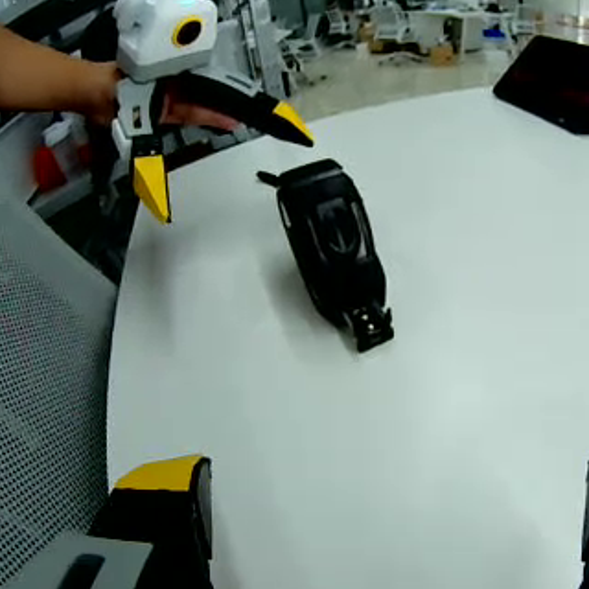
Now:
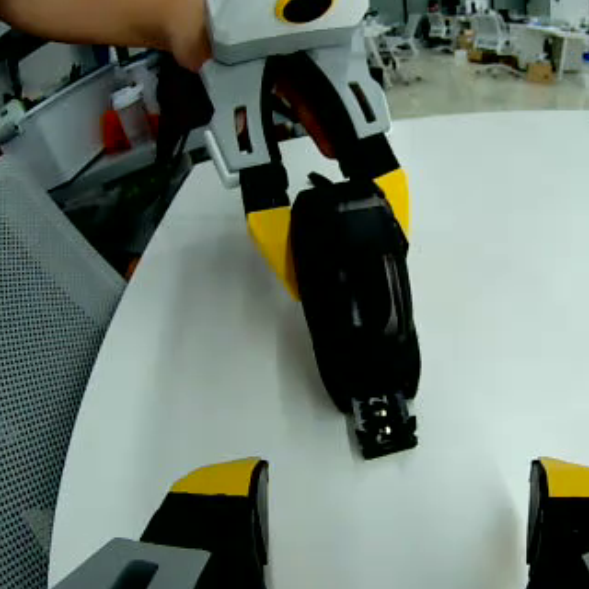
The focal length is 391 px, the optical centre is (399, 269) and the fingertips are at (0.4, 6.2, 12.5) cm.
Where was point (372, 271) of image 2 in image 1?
[345, 213]
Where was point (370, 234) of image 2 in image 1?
[339, 190]
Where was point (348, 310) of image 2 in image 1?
[335, 238]
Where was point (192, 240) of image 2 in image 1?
[168, 233]
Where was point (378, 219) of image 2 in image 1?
[343, 181]
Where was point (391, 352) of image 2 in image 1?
[364, 272]
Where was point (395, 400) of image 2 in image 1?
[373, 307]
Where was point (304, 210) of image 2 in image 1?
[280, 186]
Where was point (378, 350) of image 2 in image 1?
[359, 269]
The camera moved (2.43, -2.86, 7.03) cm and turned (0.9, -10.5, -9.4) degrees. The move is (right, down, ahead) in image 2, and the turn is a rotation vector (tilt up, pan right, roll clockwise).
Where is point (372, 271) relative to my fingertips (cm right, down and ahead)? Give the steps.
Match in image 1: (345, 213)
Lens distortion: small
With the camera's turn undone = (345, 213) rotated by (-0.9, 10.5, 9.4) degrees = (426, 217)
Shift in x = 426 - 372 = 54 px
Pixels from centre = 426 - 399 = 27 px
Depth = (focal length · move right - pixels from centre · move ahead) / shift = (391 · 2.43 - 27 · 7.03) / 54 = (950.13 - 189.81) / 54 = 760.32 / 54 = 14.1 cm
Right of the camera = (x - centre x) · depth / focal length = (372 - 399) · 14.1 / 391 = -1.0 cm
Down from the camera = (y - centre y) · depth / focal length = (271 - 269) · 14.1 / 391 = 0.1 cm
From the fingertips = (right, down, depth) - fingertips = (-1.0, 0.1, 14.1) - (0.4, 6.2, 12.5) = (-1.4, -6.1, 1.6) cm
Between the fingers? no
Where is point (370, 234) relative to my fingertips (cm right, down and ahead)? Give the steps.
Match in image 1: (339, 190)
Lens distortion: small
With the camera's turn undone = (339, 190) rotated by (-0.9, 10.5, 9.4) degrees = (424, 194)
Shift in x = 424 - 370 = 54 px
Pixels from centre = 424 - 399 = 25 px
Depth = (focal length · move right - pixels from centre · move ahead) / shift = (391 · 2.43 - 25 · 7.03) / 54 = (950.13 - 175.75) / 54 = 774.38 / 54 = 14.3 cm
Right of the camera = (x - centre x) · depth / focal length = (370 - 399) · 14.3 / 391 = -1.1 cm
Down from the camera = (y - centre y) · depth / focal length = (234 - 269) · 14.3 / 391 = -1.3 cm
From the fingertips = (right, down, depth) - fingertips = (-1.1, -1.3, 14.3) - (0.4, 6.2, 12.5) = (-1.5, -7.5, 1.8) cm
Between the fingers? no
